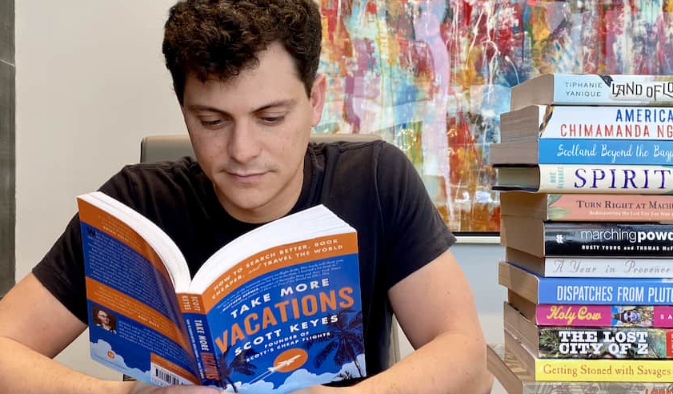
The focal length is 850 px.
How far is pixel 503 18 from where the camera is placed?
2.45 metres

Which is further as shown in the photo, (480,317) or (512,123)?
(480,317)

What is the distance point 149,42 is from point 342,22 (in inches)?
22.4

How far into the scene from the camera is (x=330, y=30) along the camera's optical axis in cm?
246

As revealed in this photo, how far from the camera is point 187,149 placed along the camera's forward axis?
5.21 feet

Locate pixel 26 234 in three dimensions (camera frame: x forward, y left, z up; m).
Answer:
(2.52, 0.92, -0.11)

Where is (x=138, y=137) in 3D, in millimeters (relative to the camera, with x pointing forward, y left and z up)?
(2522, 585, 176)

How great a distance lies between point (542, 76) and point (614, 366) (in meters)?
0.25

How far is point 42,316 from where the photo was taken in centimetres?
127

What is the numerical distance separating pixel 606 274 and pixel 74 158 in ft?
6.82

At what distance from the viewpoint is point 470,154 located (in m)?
2.46

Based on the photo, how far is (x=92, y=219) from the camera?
32.9 inches

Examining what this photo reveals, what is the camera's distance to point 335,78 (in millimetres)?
2454

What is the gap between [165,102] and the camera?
2507 mm

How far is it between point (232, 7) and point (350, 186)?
1.27ft

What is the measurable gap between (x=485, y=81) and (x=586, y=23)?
33 cm

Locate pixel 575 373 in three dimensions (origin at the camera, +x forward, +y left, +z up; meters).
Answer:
(0.69, -0.20, -0.14)

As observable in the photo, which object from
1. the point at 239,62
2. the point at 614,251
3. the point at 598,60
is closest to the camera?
the point at 614,251

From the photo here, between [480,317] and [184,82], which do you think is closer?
[184,82]

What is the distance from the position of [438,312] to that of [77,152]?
5.16 feet

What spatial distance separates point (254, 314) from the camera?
758mm

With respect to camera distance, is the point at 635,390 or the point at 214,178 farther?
the point at 214,178

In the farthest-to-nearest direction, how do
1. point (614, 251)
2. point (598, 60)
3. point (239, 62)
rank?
point (598, 60) → point (239, 62) → point (614, 251)
